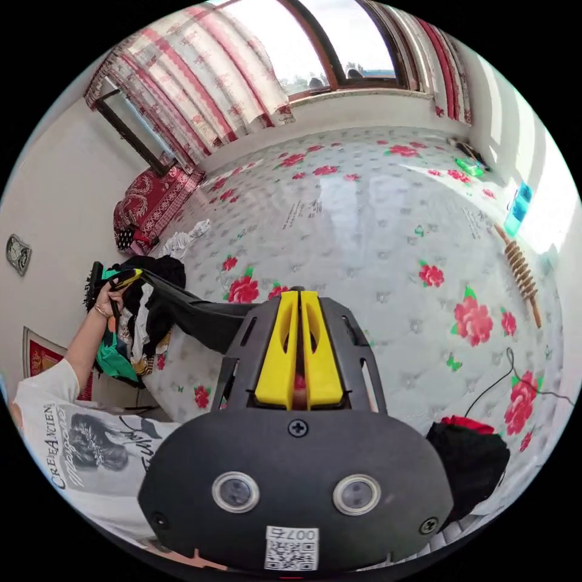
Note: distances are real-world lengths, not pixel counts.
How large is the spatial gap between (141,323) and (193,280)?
38.8 cm

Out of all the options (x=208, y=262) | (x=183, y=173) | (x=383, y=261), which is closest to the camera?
(x=383, y=261)

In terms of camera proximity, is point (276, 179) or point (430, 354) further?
point (276, 179)

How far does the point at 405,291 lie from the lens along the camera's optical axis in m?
0.430

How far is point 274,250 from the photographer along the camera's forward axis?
0.675 meters

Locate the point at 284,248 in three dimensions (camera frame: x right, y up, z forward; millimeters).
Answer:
(-22, 197, 660)

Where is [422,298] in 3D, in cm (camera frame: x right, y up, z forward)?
(38.0, -0.2, 40.2)

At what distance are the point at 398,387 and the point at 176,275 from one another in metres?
1.098

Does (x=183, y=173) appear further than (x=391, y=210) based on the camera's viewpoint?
Yes

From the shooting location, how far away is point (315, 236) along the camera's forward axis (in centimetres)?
63.2

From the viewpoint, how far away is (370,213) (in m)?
0.588

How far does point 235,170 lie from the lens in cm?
135.5

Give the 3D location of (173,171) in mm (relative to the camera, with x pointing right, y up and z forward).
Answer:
(-1317, 1428, 1324)

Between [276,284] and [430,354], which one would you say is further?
[276,284]

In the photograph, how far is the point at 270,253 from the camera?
0.676 m

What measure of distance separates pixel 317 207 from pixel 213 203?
3.075ft

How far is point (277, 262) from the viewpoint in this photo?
0.642m

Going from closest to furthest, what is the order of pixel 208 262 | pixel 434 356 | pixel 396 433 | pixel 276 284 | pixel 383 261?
1. pixel 396 433
2. pixel 434 356
3. pixel 383 261
4. pixel 276 284
5. pixel 208 262

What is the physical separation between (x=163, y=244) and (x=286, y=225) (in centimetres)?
126.8

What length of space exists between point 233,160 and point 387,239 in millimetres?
1873

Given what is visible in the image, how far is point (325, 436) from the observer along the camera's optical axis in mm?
42

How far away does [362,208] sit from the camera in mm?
611

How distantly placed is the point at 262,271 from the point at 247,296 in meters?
0.114
